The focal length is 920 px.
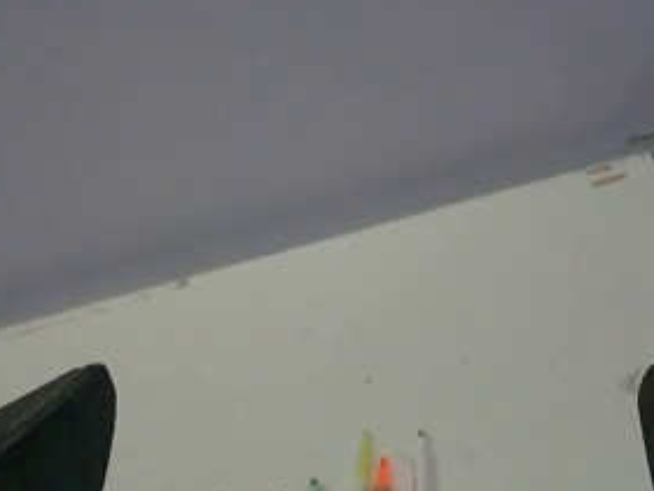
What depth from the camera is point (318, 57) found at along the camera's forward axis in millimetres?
783

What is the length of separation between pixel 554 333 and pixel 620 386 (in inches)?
2.81

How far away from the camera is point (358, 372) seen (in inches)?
28.21

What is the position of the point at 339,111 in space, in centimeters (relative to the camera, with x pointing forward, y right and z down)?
(81.8, 1.2, -12.0)

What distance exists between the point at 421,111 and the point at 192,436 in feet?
1.127

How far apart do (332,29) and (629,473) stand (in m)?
0.422

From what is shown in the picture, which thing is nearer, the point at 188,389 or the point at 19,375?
the point at 188,389

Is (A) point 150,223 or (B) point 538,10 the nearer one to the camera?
(B) point 538,10

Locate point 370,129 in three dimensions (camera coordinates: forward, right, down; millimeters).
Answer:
(830, 40, -105)

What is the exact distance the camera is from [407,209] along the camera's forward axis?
0.862 meters

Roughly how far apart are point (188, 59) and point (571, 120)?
1.150 ft

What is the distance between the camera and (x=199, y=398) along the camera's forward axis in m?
0.747

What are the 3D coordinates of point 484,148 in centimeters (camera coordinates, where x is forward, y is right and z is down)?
(85.2, 14.7, -9.1)

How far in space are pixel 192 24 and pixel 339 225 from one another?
232 mm

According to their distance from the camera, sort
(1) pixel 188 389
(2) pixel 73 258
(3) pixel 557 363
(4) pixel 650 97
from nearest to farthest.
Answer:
(3) pixel 557 363 < (1) pixel 188 389 < (4) pixel 650 97 < (2) pixel 73 258

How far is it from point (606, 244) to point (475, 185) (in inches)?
6.24

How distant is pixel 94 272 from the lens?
90.7cm

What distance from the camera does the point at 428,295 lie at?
75.9 centimetres

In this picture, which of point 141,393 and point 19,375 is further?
point 19,375

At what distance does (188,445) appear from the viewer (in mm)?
713

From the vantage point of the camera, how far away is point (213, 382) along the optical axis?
0.757 meters

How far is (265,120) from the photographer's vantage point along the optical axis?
32.18 inches

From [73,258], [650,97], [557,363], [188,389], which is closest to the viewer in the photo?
[557,363]
